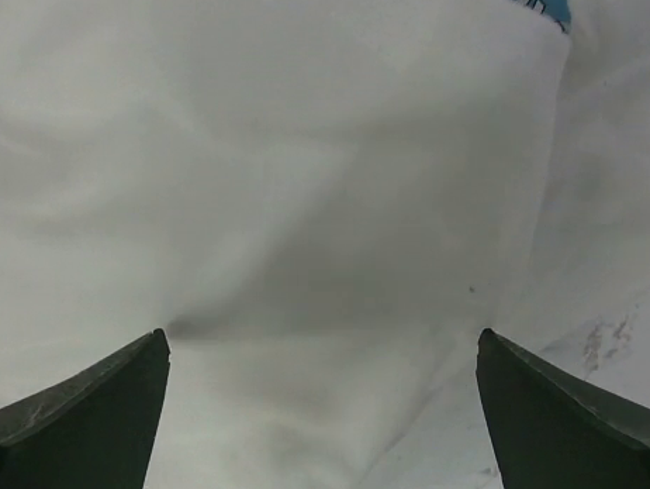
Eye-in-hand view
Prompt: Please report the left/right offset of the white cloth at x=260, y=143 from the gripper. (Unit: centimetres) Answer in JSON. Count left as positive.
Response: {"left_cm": 1.6}

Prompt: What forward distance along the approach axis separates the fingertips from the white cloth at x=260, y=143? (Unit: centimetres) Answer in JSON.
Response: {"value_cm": 4.2}

